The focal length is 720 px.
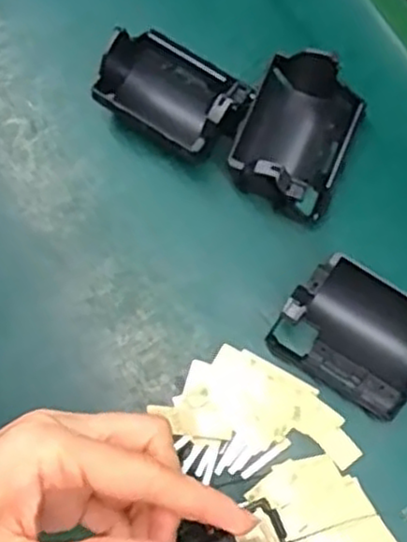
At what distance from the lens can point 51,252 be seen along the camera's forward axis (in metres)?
0.377

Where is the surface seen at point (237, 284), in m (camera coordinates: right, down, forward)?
(0.017, 0.007, 0.365)

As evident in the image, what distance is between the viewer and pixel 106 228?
1.249ft

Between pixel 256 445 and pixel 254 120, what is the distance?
0.158m

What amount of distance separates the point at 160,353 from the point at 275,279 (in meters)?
0.068

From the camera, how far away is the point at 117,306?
0.365 meters

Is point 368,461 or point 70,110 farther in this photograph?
point 70,110

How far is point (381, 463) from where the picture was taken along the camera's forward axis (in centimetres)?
34.4

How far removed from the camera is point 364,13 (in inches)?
15.73

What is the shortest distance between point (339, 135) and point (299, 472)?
0.173m

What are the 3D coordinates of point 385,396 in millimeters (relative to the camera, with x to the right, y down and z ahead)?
(88, 61, 349)

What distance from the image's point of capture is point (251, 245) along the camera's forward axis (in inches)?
14.61

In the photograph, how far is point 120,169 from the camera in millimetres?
389

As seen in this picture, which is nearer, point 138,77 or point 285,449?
point 285,449

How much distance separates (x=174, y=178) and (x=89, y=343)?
97 millimetres

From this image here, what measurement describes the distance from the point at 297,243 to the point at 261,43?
4.35 inches

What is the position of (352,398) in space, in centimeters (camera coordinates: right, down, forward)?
(7.2, 6.2, 35.1)

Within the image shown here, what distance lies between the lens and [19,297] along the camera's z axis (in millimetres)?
369

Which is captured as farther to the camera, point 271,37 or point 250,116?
point 271,37

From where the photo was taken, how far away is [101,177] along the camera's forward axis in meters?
0.388

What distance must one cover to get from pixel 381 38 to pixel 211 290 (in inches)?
6.30
